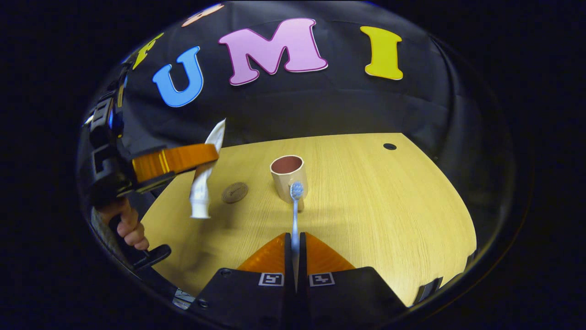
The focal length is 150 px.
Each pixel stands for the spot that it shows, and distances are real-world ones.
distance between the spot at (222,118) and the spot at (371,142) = 63.6 centimetres
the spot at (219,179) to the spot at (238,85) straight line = 41.4 centimetres
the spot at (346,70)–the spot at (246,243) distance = 65.1 centimetres
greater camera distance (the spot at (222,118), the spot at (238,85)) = The spot at (222,118)
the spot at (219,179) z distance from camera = 50.4 centimetres
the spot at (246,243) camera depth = 26.9 centimetres
